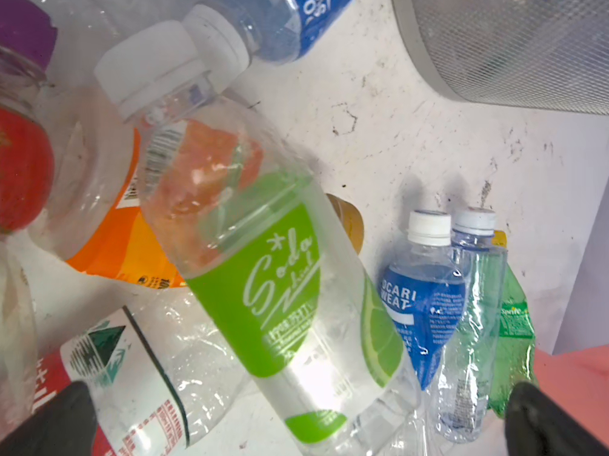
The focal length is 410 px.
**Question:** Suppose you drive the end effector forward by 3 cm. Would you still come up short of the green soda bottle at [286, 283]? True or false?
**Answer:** true

